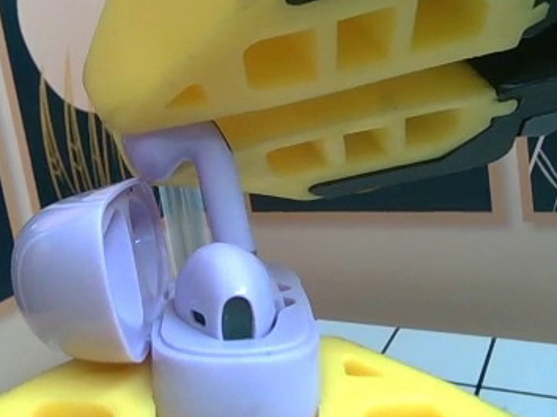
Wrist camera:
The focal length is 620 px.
**Not the length, the width: how wide is the lid? No need to be exact.**
20 mm.

**The lilac charging case — depth? No need to be exact.**
64 mm.

**Camera-to-lilac earbud range? No need to be exact.**
88 mm.

